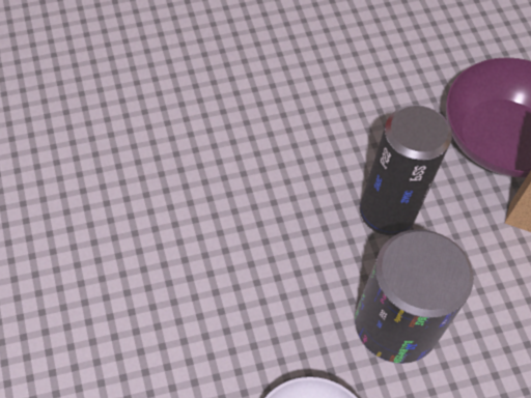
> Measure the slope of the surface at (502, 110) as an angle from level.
Approximately 0°
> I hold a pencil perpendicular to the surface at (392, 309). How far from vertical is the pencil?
Approximately 89°
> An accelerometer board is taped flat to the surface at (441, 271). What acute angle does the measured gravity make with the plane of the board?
Approximately 90°
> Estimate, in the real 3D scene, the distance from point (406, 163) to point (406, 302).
Approximately 0.117 meters
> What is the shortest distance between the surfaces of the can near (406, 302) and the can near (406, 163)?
Approximately 0.050 meters
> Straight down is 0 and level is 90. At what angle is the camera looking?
Approximately 31°
